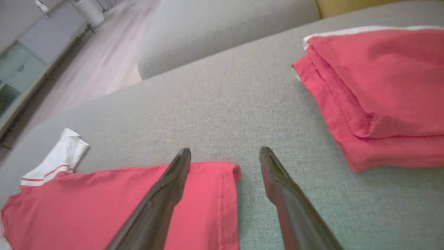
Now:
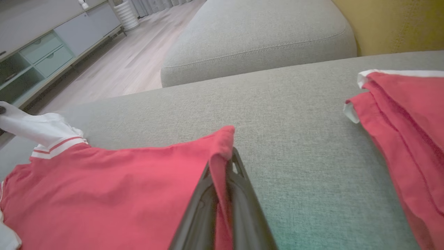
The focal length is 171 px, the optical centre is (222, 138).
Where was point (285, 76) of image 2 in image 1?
[249, 51]
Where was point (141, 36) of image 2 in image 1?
[110, 31]
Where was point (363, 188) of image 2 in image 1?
[308, 131]
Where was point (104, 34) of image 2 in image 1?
[72, 35]
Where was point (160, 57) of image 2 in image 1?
[135, 50]
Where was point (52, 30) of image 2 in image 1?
[17, 41]
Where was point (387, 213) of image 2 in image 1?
[326, 145]
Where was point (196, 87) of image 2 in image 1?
[172, 74]
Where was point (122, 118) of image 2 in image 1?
[110, 115]
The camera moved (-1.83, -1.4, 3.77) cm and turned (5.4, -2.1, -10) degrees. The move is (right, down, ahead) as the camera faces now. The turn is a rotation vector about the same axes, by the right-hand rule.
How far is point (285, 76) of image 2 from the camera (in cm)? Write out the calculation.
In image 1: (249, 51)
Lens distortion: small
Without the rotation = (249, 51) rotated by (-5.4, 2.1, 10) degrees = (267, 76)
Disparity in x = 267 - 285 = -18 px
Pixels from centre = 267 - 222 = 45 px
Depth = (focal length × move right - pixels from centre × move ahead) / disparity = (171 × (-1.83) - 45 × 3.77) / (-18) = (-312.93 - 169.65) / (-18) = -482.58 / (-18) = 26.8 cm
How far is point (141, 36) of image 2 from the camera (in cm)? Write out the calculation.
In image 1: (110, 31)
Lens distortion: small
Without the rotation = (110, 31) rotated by (-5.4, 2.1, 10) degrees = (142, 38)
Disparity in y = 38 - 36 = 2 px, too small to triangulate
Estimated depth ≈ 227.2 cm
